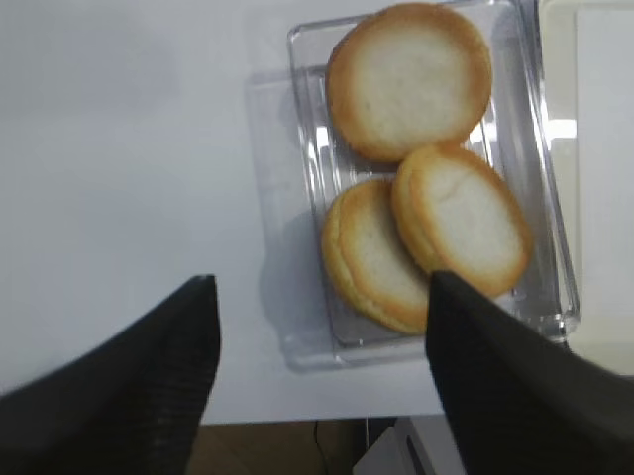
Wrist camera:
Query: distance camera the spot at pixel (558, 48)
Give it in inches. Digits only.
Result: 12.4
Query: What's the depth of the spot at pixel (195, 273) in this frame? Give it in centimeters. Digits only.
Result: 32.3
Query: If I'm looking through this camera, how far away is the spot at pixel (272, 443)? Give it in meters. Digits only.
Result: 0.998
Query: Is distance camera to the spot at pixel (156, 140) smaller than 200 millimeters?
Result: No.
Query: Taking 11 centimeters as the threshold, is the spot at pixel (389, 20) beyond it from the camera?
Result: Yes.
